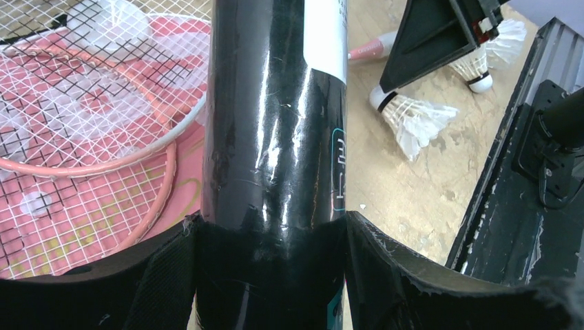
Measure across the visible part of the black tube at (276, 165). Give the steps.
True size ≈ 5.6 cm
Edges: (205, 164), (344, 166)
Size in pixels = √((344 − 205)² + (166 − 164)²) = 139 px
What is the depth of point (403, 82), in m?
0.259
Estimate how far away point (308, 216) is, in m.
0.108
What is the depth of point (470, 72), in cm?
38.3
